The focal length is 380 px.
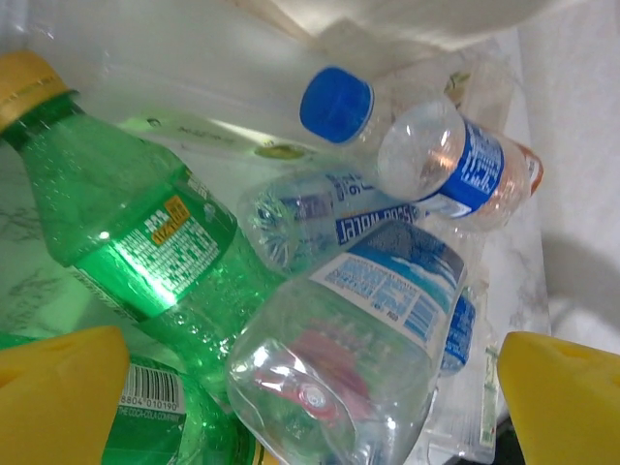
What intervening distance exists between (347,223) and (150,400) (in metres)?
0.121

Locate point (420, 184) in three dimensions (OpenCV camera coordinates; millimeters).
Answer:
(56, -23, 187)

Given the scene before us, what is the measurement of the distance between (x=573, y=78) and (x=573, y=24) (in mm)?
95

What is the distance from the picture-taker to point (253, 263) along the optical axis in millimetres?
163

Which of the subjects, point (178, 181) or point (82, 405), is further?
point (178, 181)

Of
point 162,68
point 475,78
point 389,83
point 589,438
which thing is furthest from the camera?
point 475,78

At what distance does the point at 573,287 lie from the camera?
0.636m

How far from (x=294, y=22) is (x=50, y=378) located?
195mm

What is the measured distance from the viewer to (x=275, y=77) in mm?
194

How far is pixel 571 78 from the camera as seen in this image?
0.648 meters

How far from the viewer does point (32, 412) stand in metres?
0.065

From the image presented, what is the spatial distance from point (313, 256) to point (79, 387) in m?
0.132

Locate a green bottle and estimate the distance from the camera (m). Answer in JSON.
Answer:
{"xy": [146, 243], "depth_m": 0.128}

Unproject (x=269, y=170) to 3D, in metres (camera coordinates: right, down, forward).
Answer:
(-0.025, -0.038, 0.242)

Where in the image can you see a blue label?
[389,287]

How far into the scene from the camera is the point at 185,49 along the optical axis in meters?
0.154

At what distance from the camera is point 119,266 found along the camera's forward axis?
127mm

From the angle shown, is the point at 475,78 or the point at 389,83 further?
the point at 475,78

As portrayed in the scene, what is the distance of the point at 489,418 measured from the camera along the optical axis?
0.293 m
